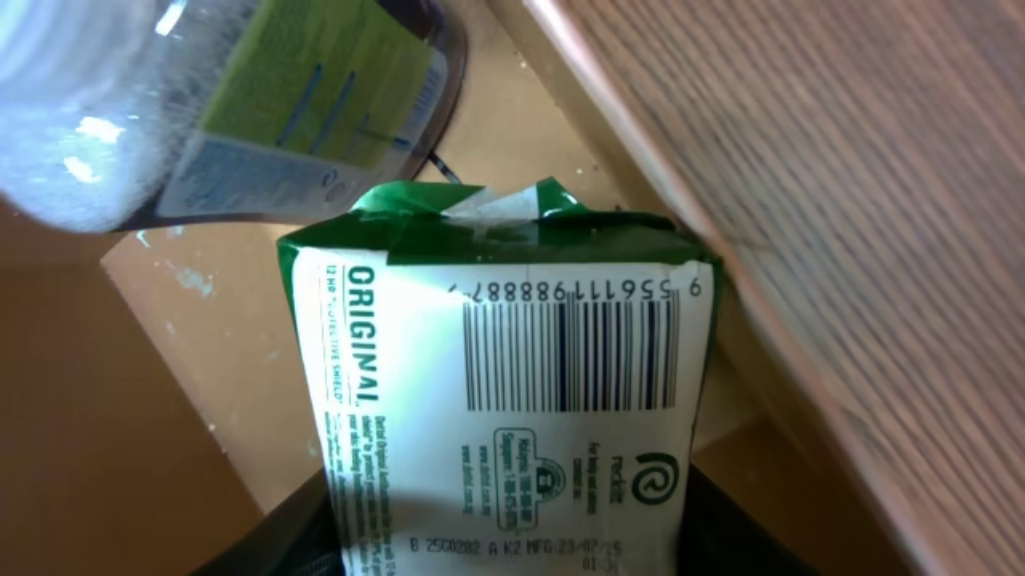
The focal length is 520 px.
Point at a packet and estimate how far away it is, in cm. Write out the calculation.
Pixel: (503, 314)
Edges: (308, 380), (702, 375)
Size in pixels = sqrt((702 - 308)**2 + (380 - 375)**2) = 394 px
Actual size ~ 4.8 cm
Distance from the camera = focal length * actual size / size in pixels = 520 * 4.8 / 394 = 6.3 cm
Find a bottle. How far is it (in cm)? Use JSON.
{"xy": [317, 96], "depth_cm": 10.3}
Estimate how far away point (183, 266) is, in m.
0.201
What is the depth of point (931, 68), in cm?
14.9
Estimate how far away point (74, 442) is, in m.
0.155
